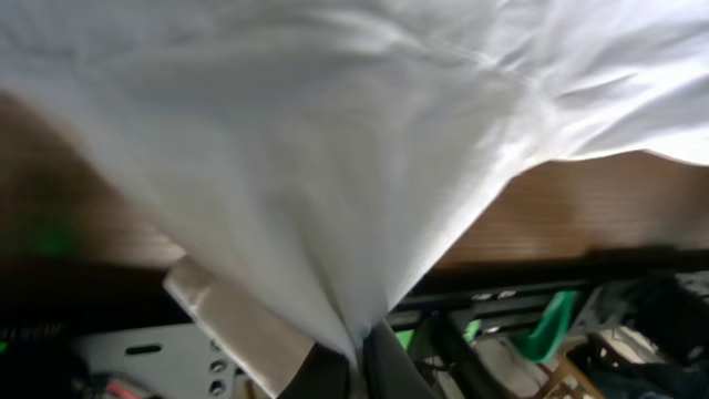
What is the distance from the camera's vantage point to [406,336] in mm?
261

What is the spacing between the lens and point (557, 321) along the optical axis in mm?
309

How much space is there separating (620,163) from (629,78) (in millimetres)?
76

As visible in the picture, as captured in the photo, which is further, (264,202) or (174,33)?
(264,202)

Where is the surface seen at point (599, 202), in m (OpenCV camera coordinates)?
(0.205, 0.002, 0.301)

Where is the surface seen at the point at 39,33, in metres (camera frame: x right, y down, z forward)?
(-0.117, -0.061, 0.131)

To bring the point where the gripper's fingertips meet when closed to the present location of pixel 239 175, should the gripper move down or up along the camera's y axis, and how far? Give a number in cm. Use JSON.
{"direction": "up", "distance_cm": 4.5}

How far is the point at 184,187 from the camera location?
0.167 metres

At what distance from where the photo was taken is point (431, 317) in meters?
0.257

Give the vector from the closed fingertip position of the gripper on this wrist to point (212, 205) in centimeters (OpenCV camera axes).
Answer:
(-6.8, -3.1, 7.5)

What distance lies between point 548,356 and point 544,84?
0.233 metres

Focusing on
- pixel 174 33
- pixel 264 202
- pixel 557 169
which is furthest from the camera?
pixel 557 169

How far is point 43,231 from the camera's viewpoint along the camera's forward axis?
16.1 centimetres

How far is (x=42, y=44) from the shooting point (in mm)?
133

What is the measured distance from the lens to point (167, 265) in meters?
0.191

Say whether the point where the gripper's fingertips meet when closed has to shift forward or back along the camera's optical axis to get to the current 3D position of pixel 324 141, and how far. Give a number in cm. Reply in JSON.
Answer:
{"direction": "forward", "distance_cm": 8.7}

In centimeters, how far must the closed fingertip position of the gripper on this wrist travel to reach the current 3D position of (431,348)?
18.9

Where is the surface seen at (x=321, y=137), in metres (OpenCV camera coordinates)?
(-0.018, -0.031, 0.182)

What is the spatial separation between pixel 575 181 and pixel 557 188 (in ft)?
0.057

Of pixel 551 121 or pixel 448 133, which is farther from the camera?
pixel 551 121

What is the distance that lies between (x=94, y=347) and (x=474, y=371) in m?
0.210

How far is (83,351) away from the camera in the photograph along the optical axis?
0.162 metres

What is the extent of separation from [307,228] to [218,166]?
52 mm

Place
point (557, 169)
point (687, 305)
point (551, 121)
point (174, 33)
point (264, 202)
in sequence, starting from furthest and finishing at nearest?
1. point (687, 305)
2. point (557, 169)
3. point (551, 121)
4. point (264, 202)
5. point (174, 33)

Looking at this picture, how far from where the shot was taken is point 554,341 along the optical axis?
0.308 meters

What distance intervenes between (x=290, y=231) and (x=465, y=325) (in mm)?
170
